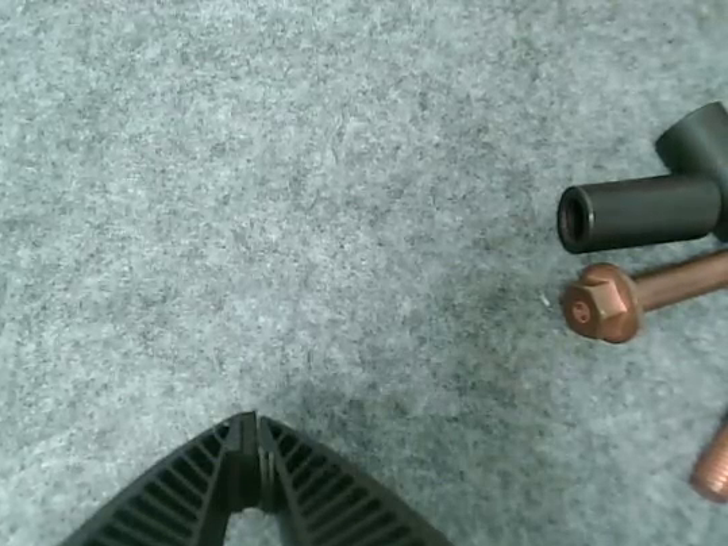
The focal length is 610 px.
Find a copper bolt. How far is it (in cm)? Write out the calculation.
Position in the image: (607, 304)
Edge pixels: (564, 307), (704, 293)
Size in the image = √((704 − 564)² + (307 − 293)²) = 141 px
Physical size ≈ 3.6 cm
Distance from the camera = focal length × physical size ÷ size in the image = 610 × 3.6 ÷ 141 = 15.6 cm
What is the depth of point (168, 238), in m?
0.172
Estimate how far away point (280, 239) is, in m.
0.171
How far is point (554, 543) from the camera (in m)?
0.148
